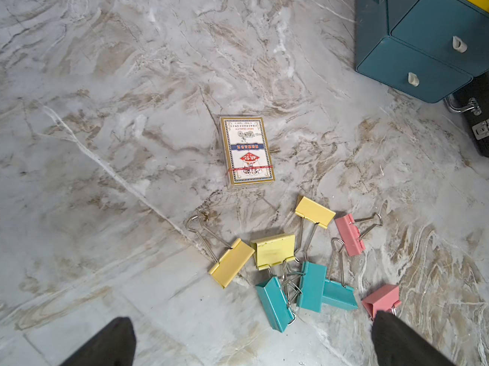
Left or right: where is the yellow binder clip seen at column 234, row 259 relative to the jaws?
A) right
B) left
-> B
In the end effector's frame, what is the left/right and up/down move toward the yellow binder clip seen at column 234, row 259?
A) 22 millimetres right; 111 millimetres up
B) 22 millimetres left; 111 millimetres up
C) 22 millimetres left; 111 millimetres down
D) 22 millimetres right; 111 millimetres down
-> C
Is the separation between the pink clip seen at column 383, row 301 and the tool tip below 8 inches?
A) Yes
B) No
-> B
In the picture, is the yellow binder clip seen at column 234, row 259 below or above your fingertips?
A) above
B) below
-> A
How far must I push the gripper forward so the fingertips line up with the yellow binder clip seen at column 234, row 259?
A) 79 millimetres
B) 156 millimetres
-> B
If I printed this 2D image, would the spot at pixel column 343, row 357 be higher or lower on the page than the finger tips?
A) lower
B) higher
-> A
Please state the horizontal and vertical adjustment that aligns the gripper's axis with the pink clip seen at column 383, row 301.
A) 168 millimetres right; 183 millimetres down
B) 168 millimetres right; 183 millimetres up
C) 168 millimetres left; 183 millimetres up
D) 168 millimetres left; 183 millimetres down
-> A
